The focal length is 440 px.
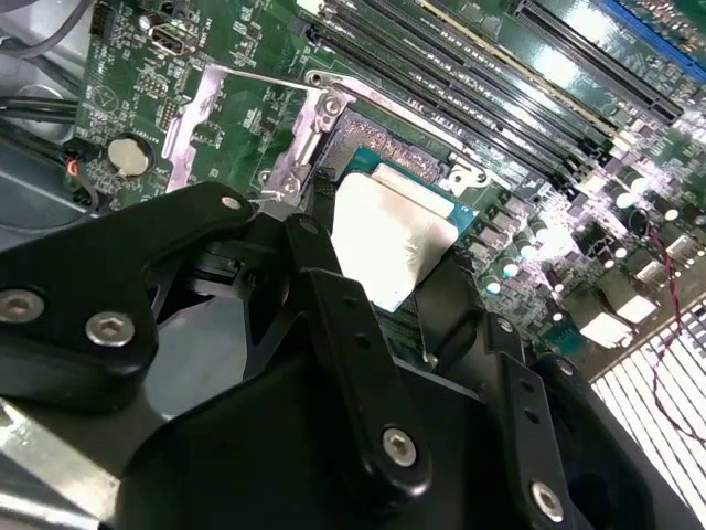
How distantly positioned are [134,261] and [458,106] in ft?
0.553

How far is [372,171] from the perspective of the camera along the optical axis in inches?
5.40

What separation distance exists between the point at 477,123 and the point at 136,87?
0.161 meters

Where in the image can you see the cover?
(198,119)

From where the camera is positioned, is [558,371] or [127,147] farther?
[127,147]

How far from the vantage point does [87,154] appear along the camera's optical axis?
216 mm

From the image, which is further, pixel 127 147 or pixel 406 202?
pixel 127 147

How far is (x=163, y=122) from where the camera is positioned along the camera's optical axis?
21.4 cm

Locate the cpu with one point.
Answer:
(387, 235)

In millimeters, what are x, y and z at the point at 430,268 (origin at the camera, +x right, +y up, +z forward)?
(28, -2, 154)

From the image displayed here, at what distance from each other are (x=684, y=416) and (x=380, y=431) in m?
0.203

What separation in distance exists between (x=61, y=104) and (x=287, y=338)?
212mm

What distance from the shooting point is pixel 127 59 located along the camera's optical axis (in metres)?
0.198

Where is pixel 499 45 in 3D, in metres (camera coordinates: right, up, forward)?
(0.063, 0.092, 0.185)

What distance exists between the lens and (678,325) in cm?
20.0

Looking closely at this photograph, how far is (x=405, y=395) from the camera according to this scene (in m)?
0.070

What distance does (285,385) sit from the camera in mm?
71

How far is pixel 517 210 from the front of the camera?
0.223m
